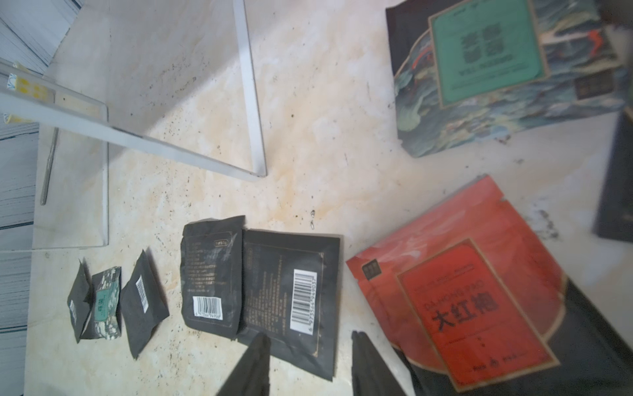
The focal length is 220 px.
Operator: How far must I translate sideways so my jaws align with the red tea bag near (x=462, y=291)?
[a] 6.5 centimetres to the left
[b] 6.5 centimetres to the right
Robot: b
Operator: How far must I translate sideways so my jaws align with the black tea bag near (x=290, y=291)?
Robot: 1.5 centimetres to the left
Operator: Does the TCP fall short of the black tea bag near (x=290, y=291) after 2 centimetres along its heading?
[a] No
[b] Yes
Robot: b
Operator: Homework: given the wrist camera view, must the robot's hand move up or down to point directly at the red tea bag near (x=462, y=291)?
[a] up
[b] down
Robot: a
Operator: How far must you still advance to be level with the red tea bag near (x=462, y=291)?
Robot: 1.0 centimetres
